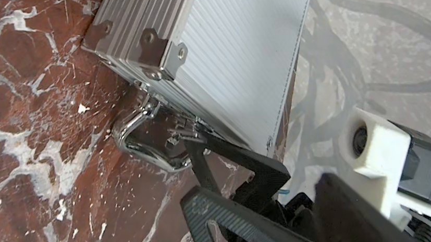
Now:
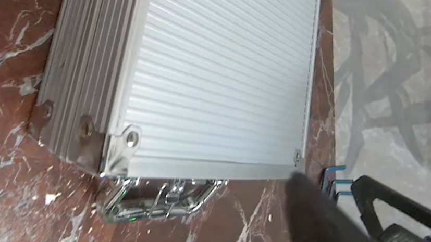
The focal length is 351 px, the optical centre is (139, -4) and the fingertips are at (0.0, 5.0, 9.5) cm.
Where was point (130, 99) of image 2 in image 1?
[185, 24]
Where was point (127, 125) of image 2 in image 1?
[181, 41]
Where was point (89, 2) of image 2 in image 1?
out of view
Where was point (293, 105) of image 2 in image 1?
[270, 108]
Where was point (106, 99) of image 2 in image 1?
[170, 18]
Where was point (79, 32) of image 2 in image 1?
out of view
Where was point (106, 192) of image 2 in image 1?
[121, 120]
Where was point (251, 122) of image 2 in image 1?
[243, 105]
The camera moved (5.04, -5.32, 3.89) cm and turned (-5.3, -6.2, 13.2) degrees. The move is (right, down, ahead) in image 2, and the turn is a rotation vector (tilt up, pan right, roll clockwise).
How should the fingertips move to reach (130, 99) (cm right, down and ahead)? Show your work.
Same point in image 1: (185, 24)
Lens distortion: small
Corrected for the turn = (185, 24) rotated by (5.3, 6.2, -13.2) degrees = (225, -24)
Parallax in y = -24 - 99 = -123 px
Pixels from centre = -24 - (-4) = -20 px
Depth = (focal length * move down - pixels from centre * move ahead) / parallax = (351 * (-5.32) - (-20) * 3.89) / (-123) = (-1867.32 - (-77.8)) / (-123) = -1789.52 / (-123) = 14.5 cm
Right of the camera ≈ -0.4 cm
Down from the camera ≈ 4.0 cm
Offset = (right, down, depth) - fingertips = (-0.4, 4.0, 14.5) - (0.0, 5.0, 9.5) = (-0.4, -1.0, 5.0) cm
Would closing now pinch that exact spot? no
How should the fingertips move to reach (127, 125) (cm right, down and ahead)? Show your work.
Same point in image 1: (181, 41)
Lens distortion: small
Corrected for the turn = (181, 41) rotated by (5.3, 6.2, -13.2) degrees = (225, -6)
Parallax in y = -6 - 125 = -131 px
Pixels from centre = -6 - (-4) = -2 px
Depth = (focal length * move down - pixels from centre * move ahead) / parallax = (351 * (-5.32) - (-2) * 3.89) / (-131) = (-1867.32 - (-7.78)) / (-131) = -1859.54 / (-131) = 14.2 cm
Right of the camera ≈ -0.5 cm
Down from the camera ≈ 4.9 cm
Offset = (right, down, depth) - fingertips = (-0.5, 4.9, 14.2) - (0.0, 5.0, 9.5) = (-0.5, -0.1, 4.7) cm
Would closing now pinch that exact spot? no
